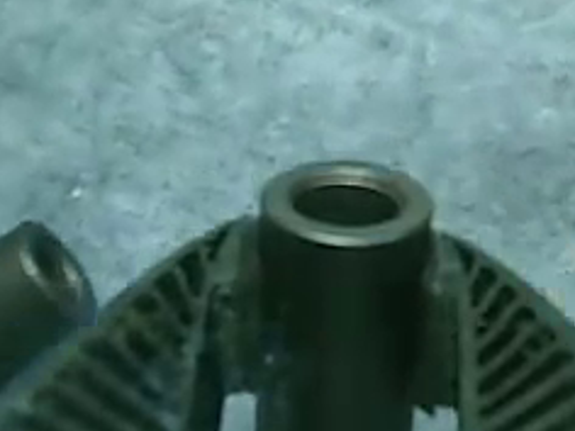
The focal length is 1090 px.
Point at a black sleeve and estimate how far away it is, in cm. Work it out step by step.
Pixel: (342, 378)
Edges: (259, 332), (427, 342)
Span in pixels = sqrt((427 - 259)^2 + (342 - 332)^2) = 168 px
Physical span: about 1.8 cm
Depth = focal length * physical span / span in pixels = 1090 * 1.8 / 168 = 11.7 cm
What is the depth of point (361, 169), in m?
0.127
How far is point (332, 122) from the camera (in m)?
0.169
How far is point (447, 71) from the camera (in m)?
0.170
